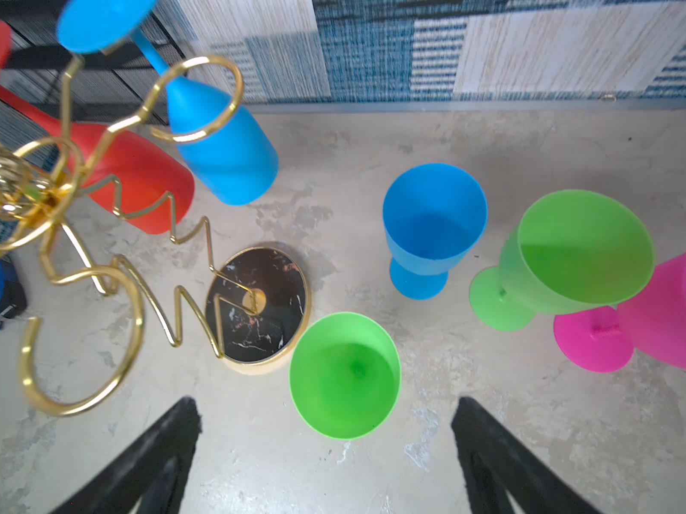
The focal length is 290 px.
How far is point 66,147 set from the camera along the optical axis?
0.16 metres

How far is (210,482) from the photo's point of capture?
0.35m

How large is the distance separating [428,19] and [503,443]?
48.4 cm

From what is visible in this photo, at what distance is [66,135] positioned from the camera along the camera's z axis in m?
0.16

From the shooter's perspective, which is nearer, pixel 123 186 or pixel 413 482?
pixel 123 186

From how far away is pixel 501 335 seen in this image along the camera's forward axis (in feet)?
1.18

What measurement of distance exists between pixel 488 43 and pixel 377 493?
0.56 metres

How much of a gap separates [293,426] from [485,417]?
0.33 meters

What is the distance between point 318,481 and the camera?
1.112 feet

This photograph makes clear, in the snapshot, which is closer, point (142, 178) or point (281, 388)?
point (142, 178)

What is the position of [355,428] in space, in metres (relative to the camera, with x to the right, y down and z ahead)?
(0.009, 0.119, 0.217)

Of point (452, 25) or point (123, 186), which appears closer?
point (123, 186)

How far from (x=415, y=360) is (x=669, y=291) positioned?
0.743 ft

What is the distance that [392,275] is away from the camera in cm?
40.0

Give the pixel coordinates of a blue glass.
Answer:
[432,228]

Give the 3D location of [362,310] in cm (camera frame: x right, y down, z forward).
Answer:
(2.6, 6.7, 39.4)

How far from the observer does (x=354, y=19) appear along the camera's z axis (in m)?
0.41

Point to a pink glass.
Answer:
(685, 307)

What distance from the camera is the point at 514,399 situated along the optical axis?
0.34 metres
